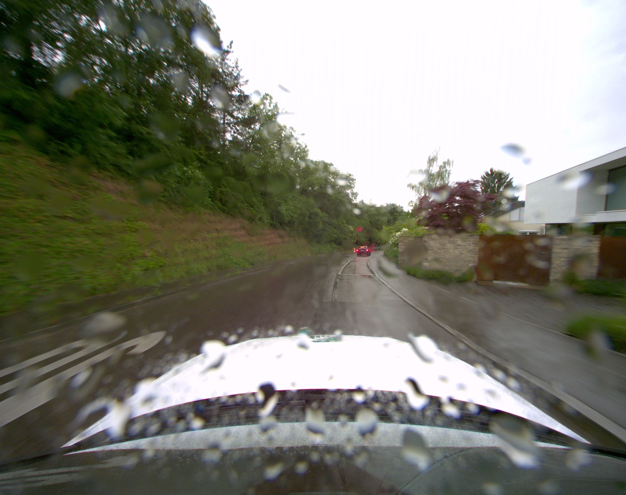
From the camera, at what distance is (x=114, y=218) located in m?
8.58

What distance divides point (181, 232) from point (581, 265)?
17.4 meters

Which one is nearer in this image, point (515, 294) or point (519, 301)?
point (519, 301)

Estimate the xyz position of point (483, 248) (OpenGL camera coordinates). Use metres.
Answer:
(7.17, -0.08, -10.09)

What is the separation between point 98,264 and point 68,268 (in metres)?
0.88

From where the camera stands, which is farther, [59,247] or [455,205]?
[455,205]

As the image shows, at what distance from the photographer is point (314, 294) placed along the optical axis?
7.53m

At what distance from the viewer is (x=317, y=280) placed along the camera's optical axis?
35.0 ft

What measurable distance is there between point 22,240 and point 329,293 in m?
7.85

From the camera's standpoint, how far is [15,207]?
5752mm

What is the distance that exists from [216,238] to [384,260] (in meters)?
15.5

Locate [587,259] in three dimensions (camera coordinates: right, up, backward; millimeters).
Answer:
(10166, -511, -8806)

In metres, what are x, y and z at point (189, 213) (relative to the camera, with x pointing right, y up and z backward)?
(-7.13, 1.78, -13.07)

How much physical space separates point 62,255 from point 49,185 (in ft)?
7.82

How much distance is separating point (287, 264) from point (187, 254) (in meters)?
9.47

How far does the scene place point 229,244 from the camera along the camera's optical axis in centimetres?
1596

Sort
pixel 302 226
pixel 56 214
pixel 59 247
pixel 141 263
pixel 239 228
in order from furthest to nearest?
pixel 302 226 > pixel 239 228 > pixel 141 263 > pixel 56 214 > pixel 59 247

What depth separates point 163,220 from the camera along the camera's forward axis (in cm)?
1102

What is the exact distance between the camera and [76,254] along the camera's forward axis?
21.5 ft

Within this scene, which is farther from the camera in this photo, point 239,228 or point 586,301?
point 239,228

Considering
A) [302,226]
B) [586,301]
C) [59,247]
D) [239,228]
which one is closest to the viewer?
[586,301]

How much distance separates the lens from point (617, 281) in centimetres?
837

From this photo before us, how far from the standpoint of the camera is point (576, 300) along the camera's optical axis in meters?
3.72
